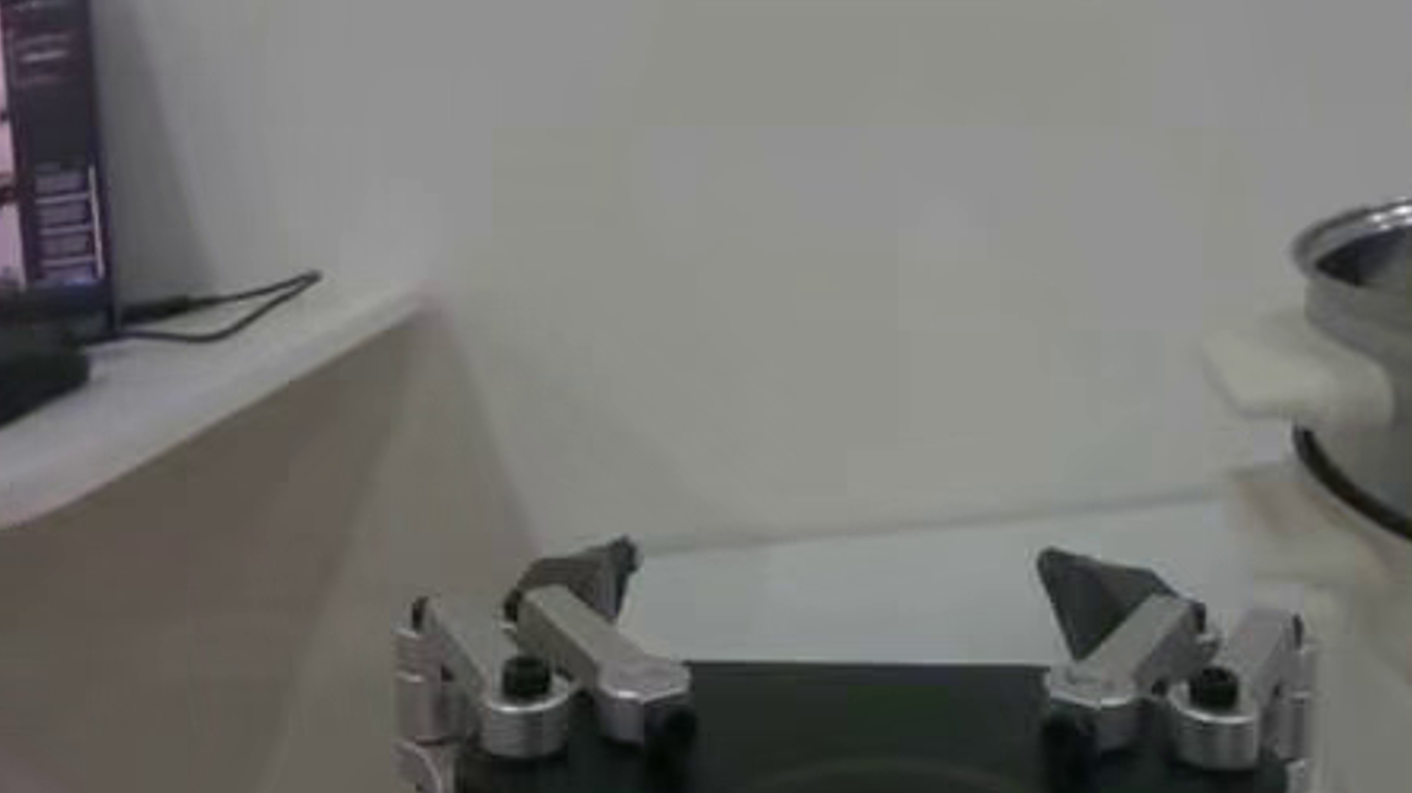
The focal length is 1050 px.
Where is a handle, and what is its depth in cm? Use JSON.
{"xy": [1286, 375], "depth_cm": 33.3}
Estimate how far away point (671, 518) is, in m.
0.720
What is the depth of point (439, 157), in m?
0.688
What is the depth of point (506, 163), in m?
0.686
